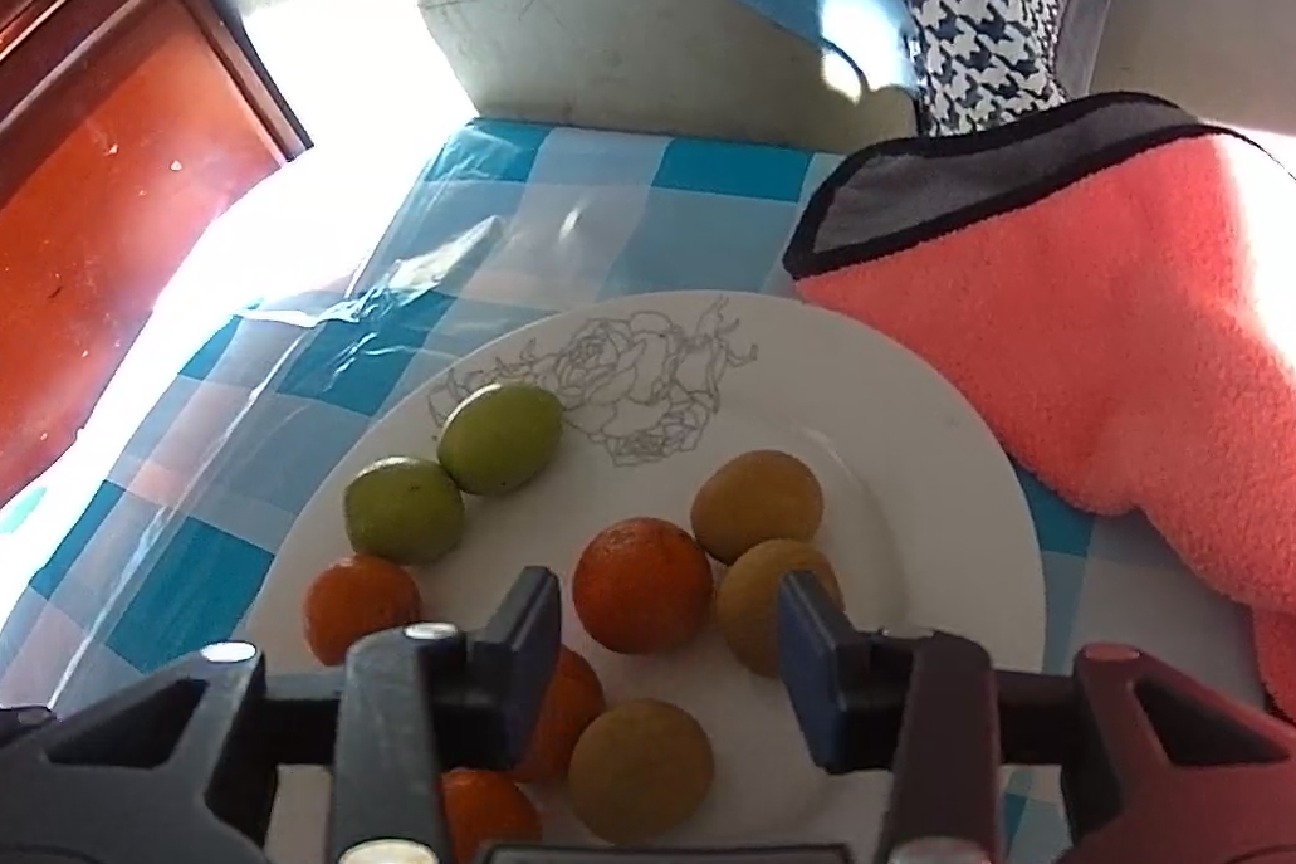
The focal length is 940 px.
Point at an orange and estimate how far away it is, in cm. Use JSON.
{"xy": [644, 582], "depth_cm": 19.9}
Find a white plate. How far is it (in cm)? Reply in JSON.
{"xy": [671, 384], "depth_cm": 26.2}
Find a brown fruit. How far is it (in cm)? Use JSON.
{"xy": [644, 765], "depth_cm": 17.2}
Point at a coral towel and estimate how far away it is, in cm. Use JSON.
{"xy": [1180, 333], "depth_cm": 19.5}
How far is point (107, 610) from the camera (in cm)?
28.6
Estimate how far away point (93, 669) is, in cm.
26.7
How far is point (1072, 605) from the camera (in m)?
0.191
